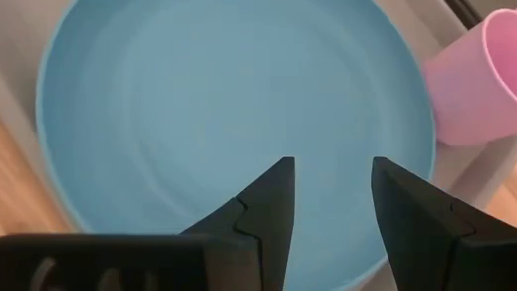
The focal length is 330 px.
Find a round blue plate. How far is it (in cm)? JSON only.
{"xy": [232, 82], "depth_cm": 23.5}
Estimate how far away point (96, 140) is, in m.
0.190
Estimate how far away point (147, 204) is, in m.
0.188
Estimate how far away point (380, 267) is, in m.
0.223
